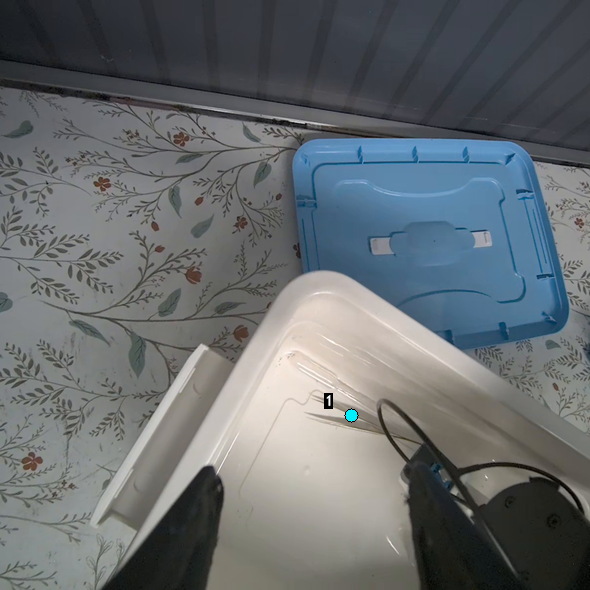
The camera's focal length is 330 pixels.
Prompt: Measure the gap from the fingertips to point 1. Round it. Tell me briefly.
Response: I'd put it at 11 inches.

